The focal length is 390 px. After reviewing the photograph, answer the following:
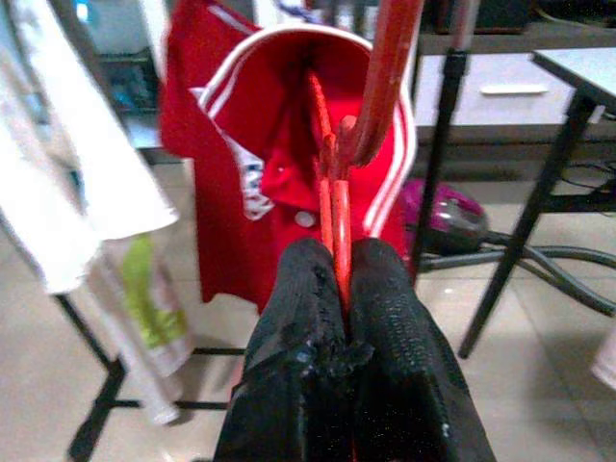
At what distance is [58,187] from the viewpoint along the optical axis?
0.426 m

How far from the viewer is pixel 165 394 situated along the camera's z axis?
0.760 meters

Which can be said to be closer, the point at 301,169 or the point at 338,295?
the point at 338,295

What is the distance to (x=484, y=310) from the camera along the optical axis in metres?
0.812

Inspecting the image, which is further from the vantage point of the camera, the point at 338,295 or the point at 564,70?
the point at 564,70

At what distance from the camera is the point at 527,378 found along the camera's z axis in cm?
91.5

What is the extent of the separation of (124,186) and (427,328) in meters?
0.385

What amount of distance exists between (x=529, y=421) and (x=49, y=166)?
1.003m

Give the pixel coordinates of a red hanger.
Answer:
[333,192]

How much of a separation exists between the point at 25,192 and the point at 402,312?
1.596 ft

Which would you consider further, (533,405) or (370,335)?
(533,405)

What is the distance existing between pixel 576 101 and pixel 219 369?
2.883 ft

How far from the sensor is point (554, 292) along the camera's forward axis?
109.5 cm

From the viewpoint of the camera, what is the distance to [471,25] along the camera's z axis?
18.71 inches

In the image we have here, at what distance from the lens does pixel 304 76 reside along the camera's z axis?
0.147m

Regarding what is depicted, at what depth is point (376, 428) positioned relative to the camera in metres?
0.057

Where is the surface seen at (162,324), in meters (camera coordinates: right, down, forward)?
(-0.249, 0.168, 0.666)

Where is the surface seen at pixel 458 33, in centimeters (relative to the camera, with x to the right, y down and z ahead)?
(18.5, -23.7, 47.8)
